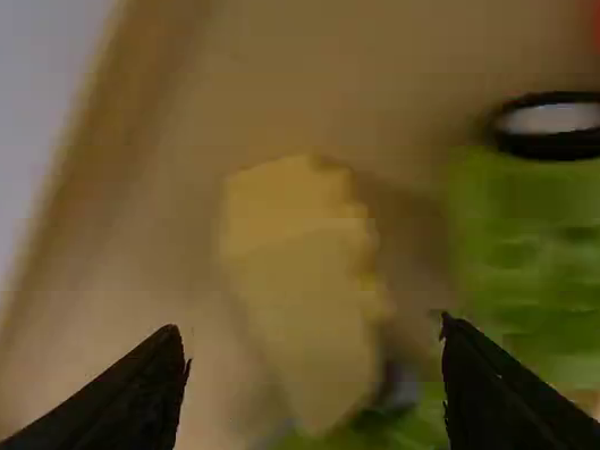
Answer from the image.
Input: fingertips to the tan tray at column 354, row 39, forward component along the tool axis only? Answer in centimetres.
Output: 2.4
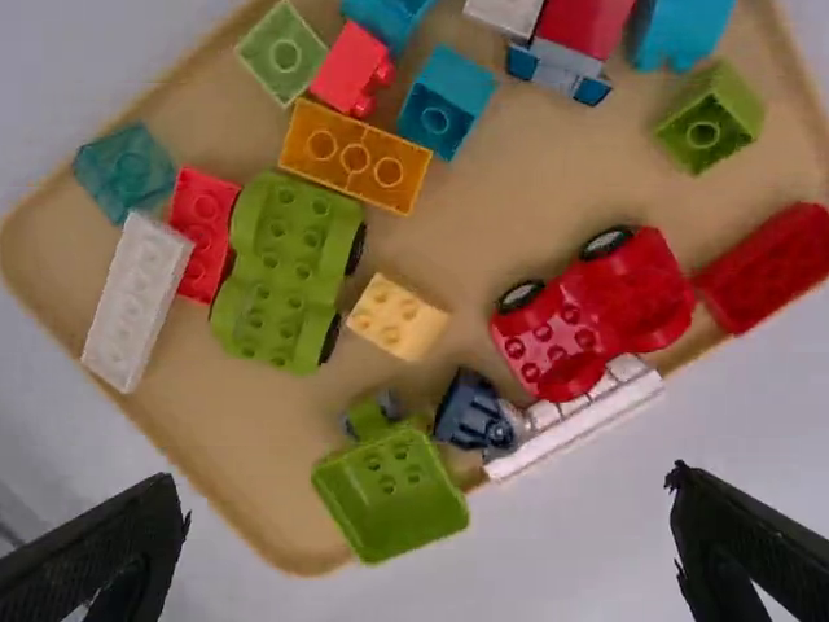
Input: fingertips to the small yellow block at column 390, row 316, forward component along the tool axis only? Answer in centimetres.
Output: 15.7
